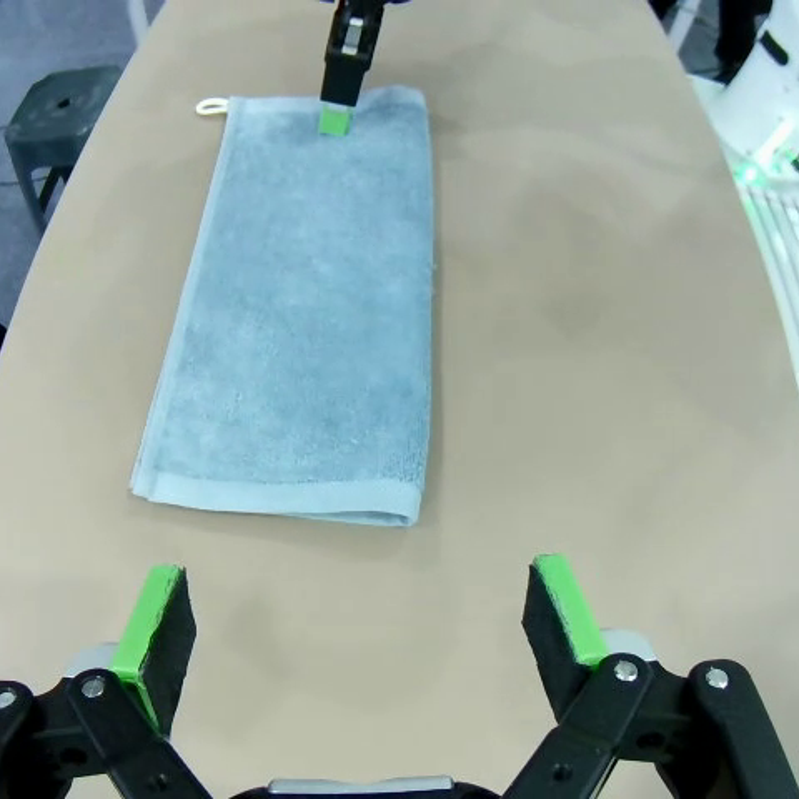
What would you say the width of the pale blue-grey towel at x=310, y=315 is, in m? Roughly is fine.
0.17 metres

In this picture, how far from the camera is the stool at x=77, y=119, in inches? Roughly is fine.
44 inches

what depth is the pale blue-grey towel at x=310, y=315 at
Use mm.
387 millimetres

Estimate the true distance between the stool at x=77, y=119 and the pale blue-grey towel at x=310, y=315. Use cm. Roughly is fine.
109 centimetres

